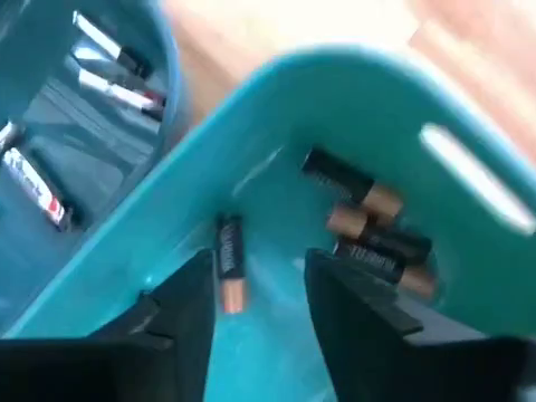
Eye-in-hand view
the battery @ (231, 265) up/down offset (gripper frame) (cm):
4 down
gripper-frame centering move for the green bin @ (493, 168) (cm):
7 to the right; 3 up
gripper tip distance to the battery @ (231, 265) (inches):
3
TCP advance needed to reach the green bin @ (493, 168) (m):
0.01
